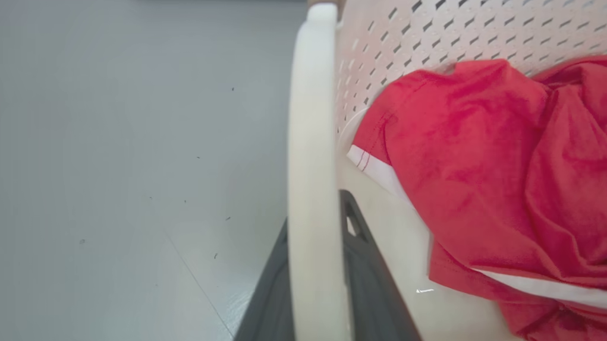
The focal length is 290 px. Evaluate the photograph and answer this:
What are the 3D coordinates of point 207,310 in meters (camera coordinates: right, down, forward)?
(-0.072, 0.105, 0.230)

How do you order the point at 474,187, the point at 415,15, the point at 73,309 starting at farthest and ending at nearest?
the point at 73,309 → the point at 474,187 → the point at 415,15

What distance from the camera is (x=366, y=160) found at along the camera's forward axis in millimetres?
218

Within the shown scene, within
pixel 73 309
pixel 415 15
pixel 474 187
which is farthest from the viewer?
pixel 73 309

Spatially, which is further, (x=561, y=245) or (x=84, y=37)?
(x=84, y=37)

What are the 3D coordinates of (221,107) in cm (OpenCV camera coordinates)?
(-6.8, -5.3, 24.6)

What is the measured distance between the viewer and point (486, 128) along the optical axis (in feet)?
0.627

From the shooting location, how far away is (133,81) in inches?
9.88

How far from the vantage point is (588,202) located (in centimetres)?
15.2

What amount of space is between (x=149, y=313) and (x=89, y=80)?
0.646 feet

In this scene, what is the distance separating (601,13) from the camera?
13.8 centimetres

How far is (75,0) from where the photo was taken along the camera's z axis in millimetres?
261

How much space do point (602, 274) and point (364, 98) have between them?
172mm

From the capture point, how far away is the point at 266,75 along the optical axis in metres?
0.247

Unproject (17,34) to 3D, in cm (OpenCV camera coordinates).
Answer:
(-25.6, -12.2, 26.0)

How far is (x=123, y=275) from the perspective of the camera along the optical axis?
23.4cm

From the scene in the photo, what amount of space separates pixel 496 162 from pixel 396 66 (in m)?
0.095

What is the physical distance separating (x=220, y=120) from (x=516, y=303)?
9.91 inches

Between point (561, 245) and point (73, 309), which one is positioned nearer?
point (561, 245)

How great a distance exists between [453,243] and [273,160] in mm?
146

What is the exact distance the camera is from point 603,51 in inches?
6.29

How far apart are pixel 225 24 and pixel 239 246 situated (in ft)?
0.620
